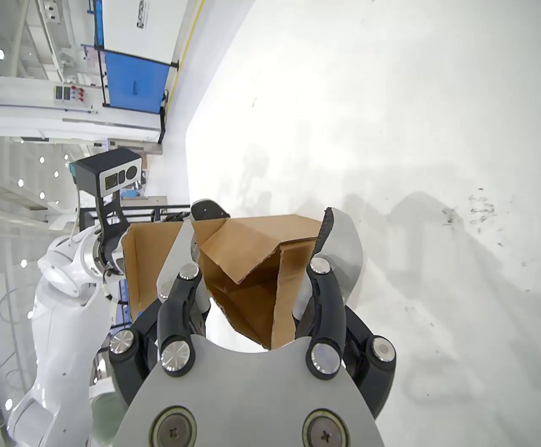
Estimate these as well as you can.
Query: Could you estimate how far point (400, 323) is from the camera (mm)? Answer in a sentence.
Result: From the lens, point (400, 323) is about 141 mm away.
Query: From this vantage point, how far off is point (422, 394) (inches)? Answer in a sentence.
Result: The camera is separated from point (422, 394) by 5.0 in.
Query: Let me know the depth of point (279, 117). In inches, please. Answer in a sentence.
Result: From the lens, point (279, 117) is about 9.5 in away.
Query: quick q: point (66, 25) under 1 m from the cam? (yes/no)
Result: no
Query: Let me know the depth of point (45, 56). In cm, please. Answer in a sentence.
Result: The camera is separated from point (45, 56) by 344.8 cm.
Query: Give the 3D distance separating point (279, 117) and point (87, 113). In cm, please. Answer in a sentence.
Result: Measured point to point, point (279, 117) and point (87, 113) are 407.5 cm apart.
